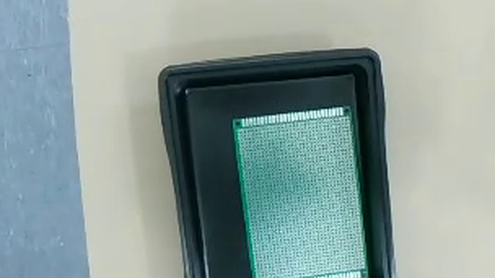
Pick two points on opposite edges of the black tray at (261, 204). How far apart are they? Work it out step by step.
Actual size ≈ 13.2 cm
Edges: (178, 212), (386, 192)
Apparent size = √((386 − 178)² + (212 − 192)²) = 209 px
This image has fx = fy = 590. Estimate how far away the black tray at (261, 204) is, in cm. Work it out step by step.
Depth = focal length × actual size / apparent size = 590 × 13.2 / 209 = 37.3 cm
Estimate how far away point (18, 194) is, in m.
1.251
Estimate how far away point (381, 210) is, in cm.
37.0
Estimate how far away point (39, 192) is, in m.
1.255
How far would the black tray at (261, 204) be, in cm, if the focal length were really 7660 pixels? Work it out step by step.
Depth = focal length × actual size / apparent size = 7660 × 13.2 / 209 = 483.8 cm
